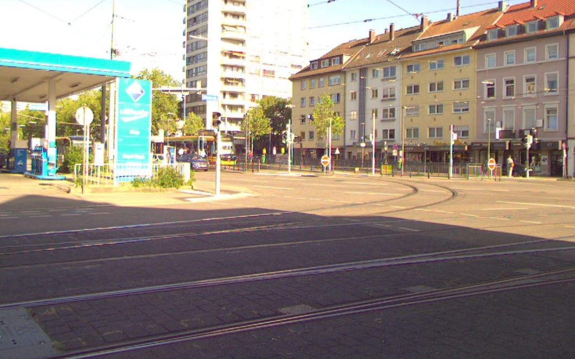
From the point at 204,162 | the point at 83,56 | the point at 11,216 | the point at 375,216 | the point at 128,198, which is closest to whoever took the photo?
the point at 11,216

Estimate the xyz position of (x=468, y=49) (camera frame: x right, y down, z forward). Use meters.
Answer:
(21.12, -14.90, 67.22)

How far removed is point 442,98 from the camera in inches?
2763

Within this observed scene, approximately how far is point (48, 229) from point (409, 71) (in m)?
69.6

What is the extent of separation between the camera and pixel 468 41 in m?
66.5

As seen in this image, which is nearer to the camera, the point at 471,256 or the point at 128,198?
the point at 471,256

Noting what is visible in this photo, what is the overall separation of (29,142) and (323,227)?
69.2 feet

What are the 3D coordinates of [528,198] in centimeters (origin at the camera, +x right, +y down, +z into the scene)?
(722, 52, 1787)

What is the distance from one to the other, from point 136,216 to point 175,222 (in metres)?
1.45

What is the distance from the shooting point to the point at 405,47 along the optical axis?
2918 inches

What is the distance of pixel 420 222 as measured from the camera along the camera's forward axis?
1120cm

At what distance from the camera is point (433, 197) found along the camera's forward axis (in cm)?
1784

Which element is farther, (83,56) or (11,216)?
(83,56)

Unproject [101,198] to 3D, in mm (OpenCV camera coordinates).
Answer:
(-5481, 554, 15299)

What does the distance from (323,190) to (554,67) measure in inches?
1916

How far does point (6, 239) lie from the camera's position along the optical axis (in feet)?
24.5

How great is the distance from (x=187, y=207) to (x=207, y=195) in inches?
168

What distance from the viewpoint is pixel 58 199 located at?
48.0 feet

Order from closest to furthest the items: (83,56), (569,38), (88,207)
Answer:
1. (88,207)
2. (83,56)
3. (569,38)

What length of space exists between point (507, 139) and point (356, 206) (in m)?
53.6

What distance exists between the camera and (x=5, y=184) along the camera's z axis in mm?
17599

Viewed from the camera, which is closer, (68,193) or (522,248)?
(522,248)

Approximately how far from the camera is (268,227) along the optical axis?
963 cm
